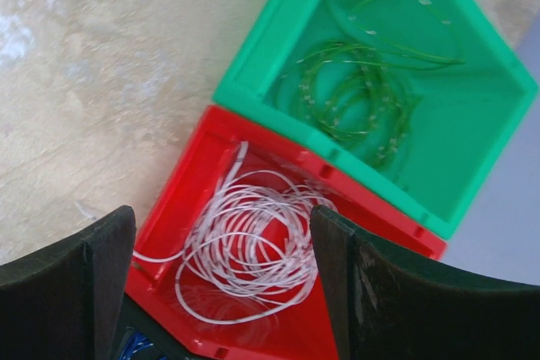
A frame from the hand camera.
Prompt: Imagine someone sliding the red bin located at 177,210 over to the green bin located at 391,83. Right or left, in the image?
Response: right

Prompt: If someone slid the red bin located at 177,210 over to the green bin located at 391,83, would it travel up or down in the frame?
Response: up

